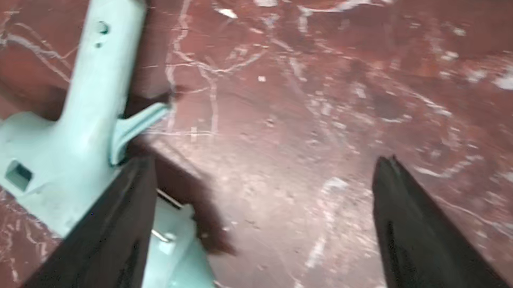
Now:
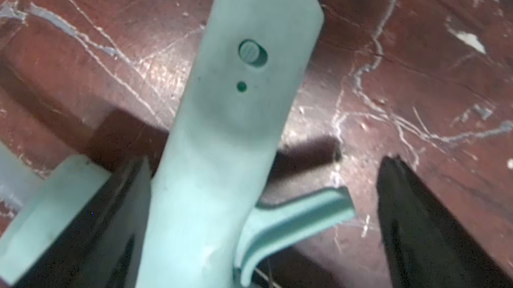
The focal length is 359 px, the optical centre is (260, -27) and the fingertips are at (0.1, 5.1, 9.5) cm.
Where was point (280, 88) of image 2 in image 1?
[117, 43]
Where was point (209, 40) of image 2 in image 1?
[85, 27]
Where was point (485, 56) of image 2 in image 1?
[236, 19]
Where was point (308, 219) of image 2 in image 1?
[146, 119]
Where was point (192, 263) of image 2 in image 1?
[79, 144]
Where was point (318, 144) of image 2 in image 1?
[162, 88]
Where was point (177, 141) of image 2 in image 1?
[72, 82]
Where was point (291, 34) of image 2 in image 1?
[120, 14]
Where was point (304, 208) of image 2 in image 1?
[144, 114]
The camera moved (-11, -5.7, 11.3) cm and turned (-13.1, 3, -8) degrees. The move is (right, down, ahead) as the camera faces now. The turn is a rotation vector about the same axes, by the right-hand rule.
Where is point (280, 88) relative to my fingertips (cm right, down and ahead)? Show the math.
Same point in image 1: (117, 43)
Lens distortion: small
Without the rotation = (117, 43) rotated by (13.1, -3, 8) degrees = (94, -61)
Shift in x = 94 - 280 = -186 px
Pixels from centre = 94 - 260 = -166 px
Depth = (focal length * move right - pixels from centre * move ahead) / shift = (359 * (-11) - (-166) * 11.3) / (-186) = (-3949 - (-1875.8)) / (-186) = -2073.2 / (-186) = 11.1 cm
Right of the camera ≈ 0.6 cm
Down from the camera ≈ 3.3 cm
From the fingertips = (right, down, depth) - fingertips = (0.6, 3.3, 11.1) - (0.1, 5.1, 9.5) = (0.5, -1.8, 1.6) cm
Between the fingers? no
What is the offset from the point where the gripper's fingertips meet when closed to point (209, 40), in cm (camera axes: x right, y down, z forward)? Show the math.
Same point in image 1: (85, 27)
Lens distortion: small
Without the rotation = (85, 27) rotated by (13.1, -3, 8) degrees = (61, -82)
Shift in x = 61 - 209 = -148 px
Pixels from centre = 61 - 260 = -199 px
Depth = (focal length * move right - pixels from centre * move ahead) / shift = (359 * (-11) - (-199) * 11.3) / (-148) = (-3949 - (-2248.7)) / (-148) = -1700.3 / (-148) = 11.5 cm
Right of the camera ≈ -1.6 cm
Down from the camera ≈ 2.0 cm
From the fingertips = (right, down, depth) - fingertips = (-1.6, 2.0, 11.5) - (0.1, 5.1, 9.5) = (-1.7, -3.1, 2.0) cm
Between the fingers? no
